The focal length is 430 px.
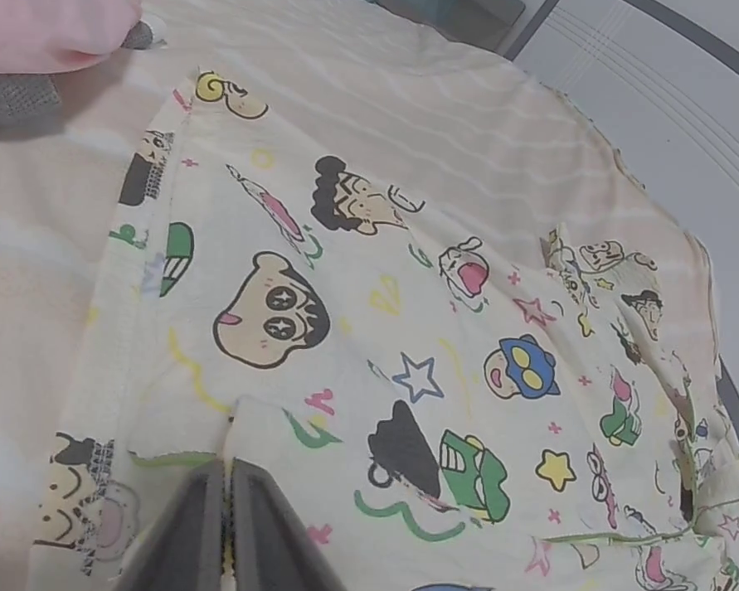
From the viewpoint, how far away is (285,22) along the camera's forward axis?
18.59 inches

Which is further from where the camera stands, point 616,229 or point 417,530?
point 616,229

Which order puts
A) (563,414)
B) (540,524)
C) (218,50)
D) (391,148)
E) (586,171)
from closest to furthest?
(540,524) → (563,414) → (218,50) → (391,148) → (586,171)

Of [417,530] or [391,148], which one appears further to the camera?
[391,148]

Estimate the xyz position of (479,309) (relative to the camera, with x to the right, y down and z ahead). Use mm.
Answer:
(66, 9, 267)

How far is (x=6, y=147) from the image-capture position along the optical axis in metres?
0.133

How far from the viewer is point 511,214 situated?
0.446 meters

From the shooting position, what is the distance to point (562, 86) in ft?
3.599

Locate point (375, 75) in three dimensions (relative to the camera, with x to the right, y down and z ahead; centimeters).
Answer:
(1.8, -25.3, 47.4)

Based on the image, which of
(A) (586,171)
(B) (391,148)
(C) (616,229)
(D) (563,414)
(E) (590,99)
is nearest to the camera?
(D) (563,414)

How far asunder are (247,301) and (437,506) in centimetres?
10.2

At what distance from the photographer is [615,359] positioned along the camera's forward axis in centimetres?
37.7

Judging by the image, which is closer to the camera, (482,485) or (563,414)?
(482,485)

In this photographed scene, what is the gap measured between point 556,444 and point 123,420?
219 mm

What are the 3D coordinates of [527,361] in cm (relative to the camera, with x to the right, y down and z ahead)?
(9.6, 4.0, 26.6)

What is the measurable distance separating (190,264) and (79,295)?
4.6 cm

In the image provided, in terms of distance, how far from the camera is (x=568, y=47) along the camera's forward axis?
3.596 ft

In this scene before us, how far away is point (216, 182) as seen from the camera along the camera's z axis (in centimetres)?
18.7

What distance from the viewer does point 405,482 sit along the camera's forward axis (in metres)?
0.149

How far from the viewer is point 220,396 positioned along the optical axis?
128mm

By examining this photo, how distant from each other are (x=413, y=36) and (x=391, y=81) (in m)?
0.492

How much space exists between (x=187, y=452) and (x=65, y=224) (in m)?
0.099

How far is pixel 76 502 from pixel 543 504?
0.205 metres
